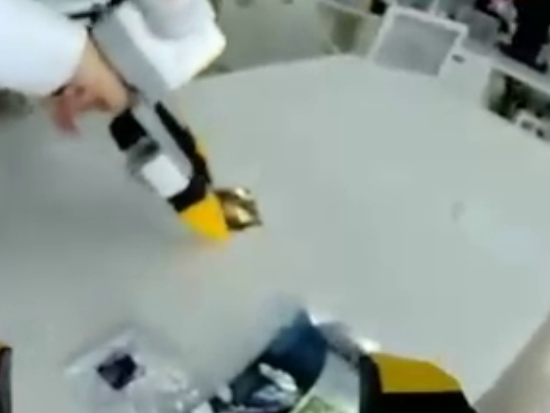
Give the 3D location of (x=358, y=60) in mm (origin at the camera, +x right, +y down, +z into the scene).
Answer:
(233, -374, 1015)

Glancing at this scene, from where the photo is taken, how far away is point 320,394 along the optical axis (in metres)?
0.224

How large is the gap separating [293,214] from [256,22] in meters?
2.483

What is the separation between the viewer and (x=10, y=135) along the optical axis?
381 millimetres

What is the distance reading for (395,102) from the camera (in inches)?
29.79

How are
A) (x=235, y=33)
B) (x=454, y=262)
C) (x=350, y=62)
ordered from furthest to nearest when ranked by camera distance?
(x=235, y=33) → (x=350, y=62) → (x=454, y=262)

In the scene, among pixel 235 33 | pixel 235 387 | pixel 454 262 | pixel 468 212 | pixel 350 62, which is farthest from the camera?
pixel 235 33

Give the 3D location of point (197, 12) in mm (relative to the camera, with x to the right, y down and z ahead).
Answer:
(-43, -115, 219)

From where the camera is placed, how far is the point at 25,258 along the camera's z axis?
25.4 cm

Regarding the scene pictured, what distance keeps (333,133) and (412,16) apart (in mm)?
1251

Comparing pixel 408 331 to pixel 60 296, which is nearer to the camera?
pixel 60 296

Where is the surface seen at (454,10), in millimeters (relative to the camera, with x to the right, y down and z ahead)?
(1775, -1728, 3242)

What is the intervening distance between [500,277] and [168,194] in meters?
0.326

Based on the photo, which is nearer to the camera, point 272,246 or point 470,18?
point 272,246

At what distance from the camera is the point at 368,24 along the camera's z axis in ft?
7.714

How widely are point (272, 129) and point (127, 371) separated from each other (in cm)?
38.1

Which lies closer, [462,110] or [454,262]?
[454,262]

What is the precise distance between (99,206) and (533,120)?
2347 millimetres

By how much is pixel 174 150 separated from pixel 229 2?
2.690 m

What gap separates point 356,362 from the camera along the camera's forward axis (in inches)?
9.84

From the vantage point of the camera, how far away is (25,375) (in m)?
0.185

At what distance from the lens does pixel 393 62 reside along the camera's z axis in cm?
167.9

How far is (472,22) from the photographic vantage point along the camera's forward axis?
10.329ft
